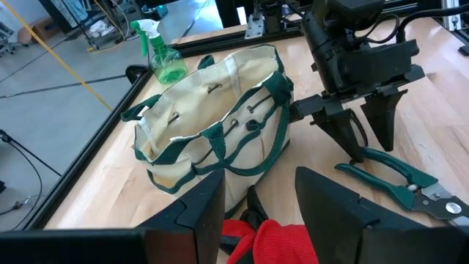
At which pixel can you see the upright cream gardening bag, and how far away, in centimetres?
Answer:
(212, 132), 22.6 centimetres
